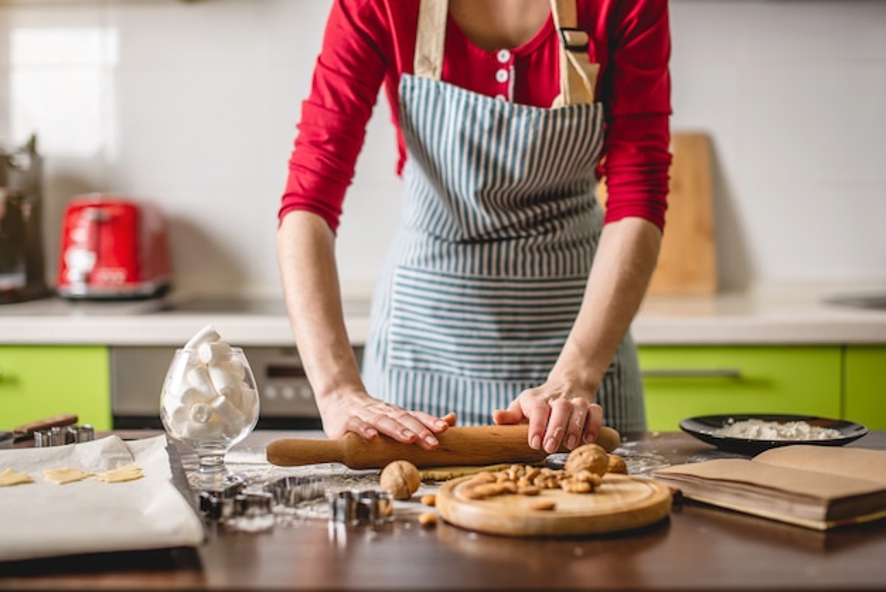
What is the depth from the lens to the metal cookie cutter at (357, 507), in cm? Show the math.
Edge pixels: (329, 508), (392, 507)
Actual span parallel to the image plane ~ 5.3 cm
Span in the image = sqrt((392 - 329)**2 + (508 - 507)**2) = 63 px
Focal length ~ 1070 px
Depth = focal length * actual span / span in the image = 1070 * 5.3 / 63 = 90.0 cm
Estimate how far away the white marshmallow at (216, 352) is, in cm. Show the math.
Edge pixels: (197, 353), (231, 350)
Actual span parallel to the image plane ~ 3.2 cm
Span in the image = sqrt((231 - 197)**2 + (353 - 350)**2) = 34 px
Depth = focal length * actual span / span in the image = 1070 * 3.2 / 34 = 100.7 cm
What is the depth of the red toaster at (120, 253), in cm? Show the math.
Edge pixels: (60, 250), (169, 250)
Actual span parallel to the image plane ~ 24.4 cm
Span in the image = 169 - 60 = 109 px
Depth = focal length * actual span / span in the image = 1070 * 24.4 / 109 = 239.5 cm
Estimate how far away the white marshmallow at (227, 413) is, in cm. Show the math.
Edge pixels: (208, 420), (244, 420)
Actual span parallel to the image plane ~ 3.4 cm
Span in the image = 244 - 208 = 36 px
Depth = focal length * actual span / span in the image = 1070 * 3.4 / 36 = 101.1 cm
